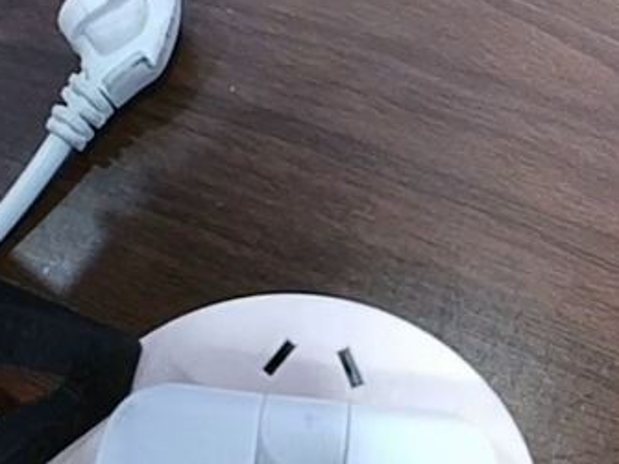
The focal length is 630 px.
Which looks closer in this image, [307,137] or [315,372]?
[315,372]

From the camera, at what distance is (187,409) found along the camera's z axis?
9.5 centimetres

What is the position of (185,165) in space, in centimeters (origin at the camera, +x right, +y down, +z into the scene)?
(-3.3, -1.8, 16.6)

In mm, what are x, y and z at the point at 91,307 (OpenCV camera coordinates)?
(-56, 19, 153)

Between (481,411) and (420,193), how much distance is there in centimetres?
6.6

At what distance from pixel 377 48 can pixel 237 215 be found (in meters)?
0.064

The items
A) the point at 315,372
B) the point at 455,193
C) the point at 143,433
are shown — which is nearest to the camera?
the point at 143,433

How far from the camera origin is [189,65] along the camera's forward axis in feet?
0.579

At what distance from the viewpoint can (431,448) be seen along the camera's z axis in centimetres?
9.4

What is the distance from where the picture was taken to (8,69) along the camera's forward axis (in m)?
0.181

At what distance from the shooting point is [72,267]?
157 millimetres

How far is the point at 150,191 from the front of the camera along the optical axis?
0.536 ft

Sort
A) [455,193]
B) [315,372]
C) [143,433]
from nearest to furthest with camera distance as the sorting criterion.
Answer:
[143,433]
[315,372]
[455,193]

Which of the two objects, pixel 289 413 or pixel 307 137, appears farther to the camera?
pixel 307 137

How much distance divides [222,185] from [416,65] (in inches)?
2.55

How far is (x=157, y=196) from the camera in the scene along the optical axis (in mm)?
163

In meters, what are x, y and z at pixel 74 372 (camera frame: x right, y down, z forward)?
(-0.039, 0.023, 0.097)

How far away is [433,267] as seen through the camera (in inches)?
6.03

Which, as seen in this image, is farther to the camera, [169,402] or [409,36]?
[409,36]

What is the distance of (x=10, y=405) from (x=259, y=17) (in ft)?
0.430

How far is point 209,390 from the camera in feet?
0.323

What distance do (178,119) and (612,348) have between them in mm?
131

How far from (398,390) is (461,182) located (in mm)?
69
